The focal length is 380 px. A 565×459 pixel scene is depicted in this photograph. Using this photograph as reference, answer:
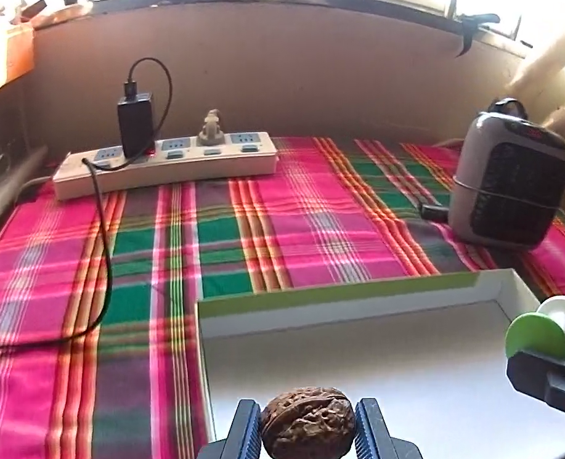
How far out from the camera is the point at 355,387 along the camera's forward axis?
20.5cm

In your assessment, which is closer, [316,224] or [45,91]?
[316,224]

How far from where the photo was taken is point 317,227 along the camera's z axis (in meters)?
0.343

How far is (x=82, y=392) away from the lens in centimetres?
19.2

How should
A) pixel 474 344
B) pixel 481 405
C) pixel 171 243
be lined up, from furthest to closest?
pixel 171 243 → pixel 474 344 → pixel 481 405

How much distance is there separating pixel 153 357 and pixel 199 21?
1.539 feet

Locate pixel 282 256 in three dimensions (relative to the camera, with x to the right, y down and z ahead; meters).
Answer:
(0.000, 0.022, 0.304)

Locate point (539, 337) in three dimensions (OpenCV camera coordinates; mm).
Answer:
(102, 38, 122)

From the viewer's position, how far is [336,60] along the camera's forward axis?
53.8 cm

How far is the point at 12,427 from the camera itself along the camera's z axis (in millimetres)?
163

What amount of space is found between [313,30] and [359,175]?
0.249m

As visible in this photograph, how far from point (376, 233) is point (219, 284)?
6.07 inches

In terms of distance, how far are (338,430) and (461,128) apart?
638mm

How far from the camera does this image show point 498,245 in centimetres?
33.5

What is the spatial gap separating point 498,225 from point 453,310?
0.118 metres

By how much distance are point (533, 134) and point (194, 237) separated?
31.5cm

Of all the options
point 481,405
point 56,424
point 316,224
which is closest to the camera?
point 56,424

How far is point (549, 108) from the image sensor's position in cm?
51.0

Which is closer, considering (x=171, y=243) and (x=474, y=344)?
(x=474, y=344)

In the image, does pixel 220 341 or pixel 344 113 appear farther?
pixel 344 113

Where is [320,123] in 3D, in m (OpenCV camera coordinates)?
(0.057, -0.170, 0.588)

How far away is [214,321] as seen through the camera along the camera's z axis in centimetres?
22.3

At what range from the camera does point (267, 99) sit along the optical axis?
0.560 meters
